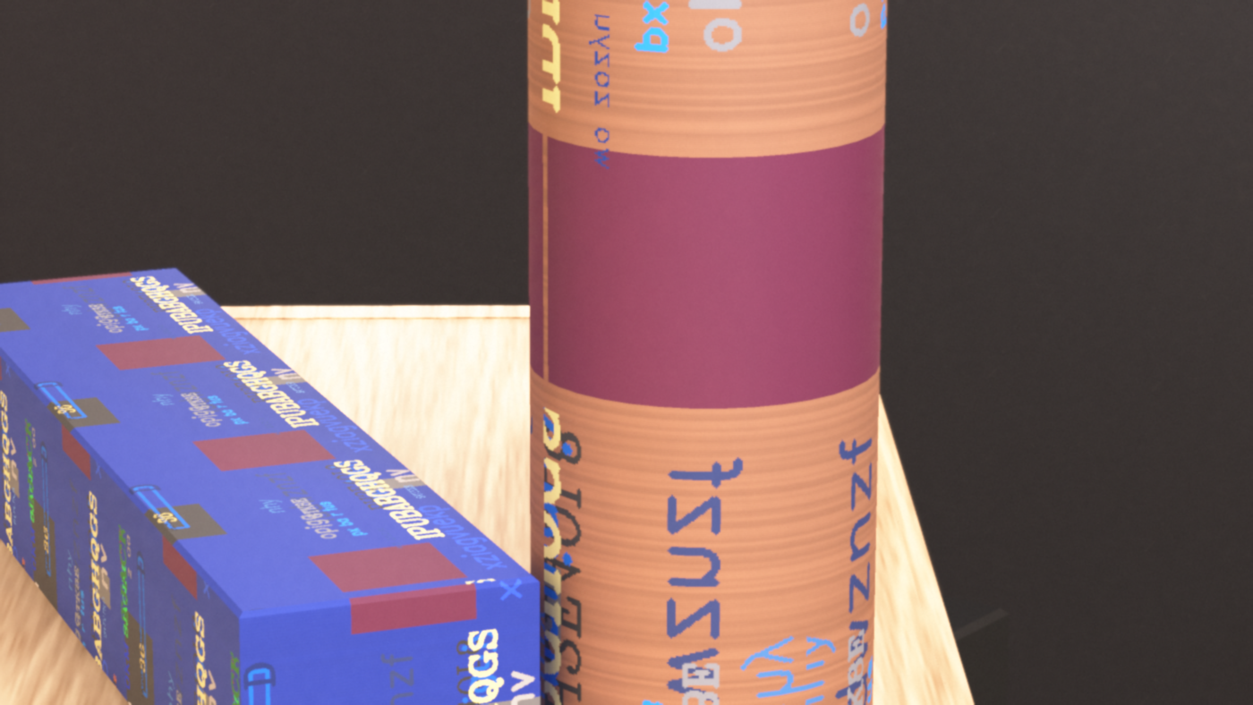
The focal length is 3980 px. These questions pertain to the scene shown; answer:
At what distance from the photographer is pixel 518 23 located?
4.153 metres

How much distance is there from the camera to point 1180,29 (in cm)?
395.7

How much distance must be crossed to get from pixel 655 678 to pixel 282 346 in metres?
0.284

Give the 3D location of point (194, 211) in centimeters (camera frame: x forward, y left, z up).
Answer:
(431.4, 46.8, 15.3)

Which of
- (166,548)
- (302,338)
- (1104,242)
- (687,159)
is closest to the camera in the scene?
(687,159)

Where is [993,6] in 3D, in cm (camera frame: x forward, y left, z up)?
(400.5, -37.0, 34.8)

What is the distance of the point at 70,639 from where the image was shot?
2.223 ft

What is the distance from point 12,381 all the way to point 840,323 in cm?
18.5

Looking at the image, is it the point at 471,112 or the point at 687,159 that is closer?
the point at 687,159

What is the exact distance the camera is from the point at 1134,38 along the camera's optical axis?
397.3cm

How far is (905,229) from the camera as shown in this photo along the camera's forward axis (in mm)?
4091

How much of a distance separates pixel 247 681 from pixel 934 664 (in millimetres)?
138

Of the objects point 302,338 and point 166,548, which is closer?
point 166,548

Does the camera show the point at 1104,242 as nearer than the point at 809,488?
No

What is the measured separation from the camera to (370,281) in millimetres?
4276

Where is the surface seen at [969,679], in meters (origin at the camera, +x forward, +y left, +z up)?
(2.360, -0.203, -0.194)

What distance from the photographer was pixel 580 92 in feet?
1.885

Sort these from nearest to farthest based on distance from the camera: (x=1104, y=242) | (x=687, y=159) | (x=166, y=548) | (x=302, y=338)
(x=687, y=159) → (x=166, y=548) → (x=302, y=338) → (x=1104, y=242)

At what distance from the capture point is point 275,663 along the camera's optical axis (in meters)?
0.579

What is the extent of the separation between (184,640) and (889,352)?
3.540 meters

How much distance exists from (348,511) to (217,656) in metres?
0.043

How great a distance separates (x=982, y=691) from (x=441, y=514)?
177.9 cm

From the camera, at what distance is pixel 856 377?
590mm
